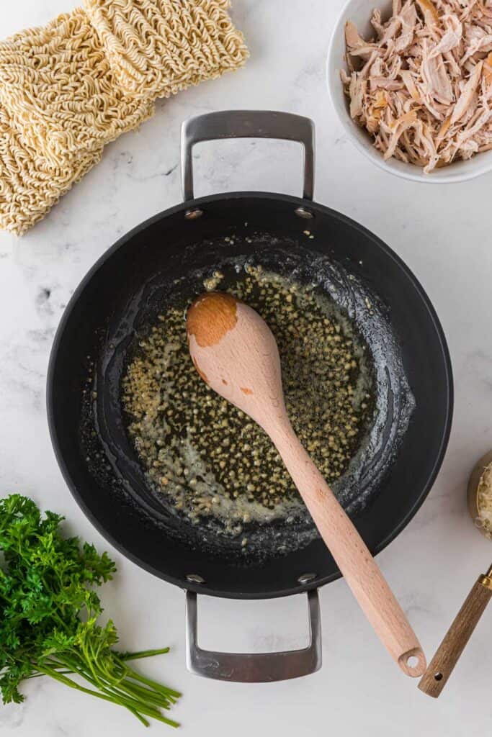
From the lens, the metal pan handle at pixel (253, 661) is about 740 mm away.
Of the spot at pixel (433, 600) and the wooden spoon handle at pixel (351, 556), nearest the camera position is the wooden spoon handle at pixel (351, 556).
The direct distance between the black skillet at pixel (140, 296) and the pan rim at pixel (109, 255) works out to 92 mm.
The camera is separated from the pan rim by 743 mm.
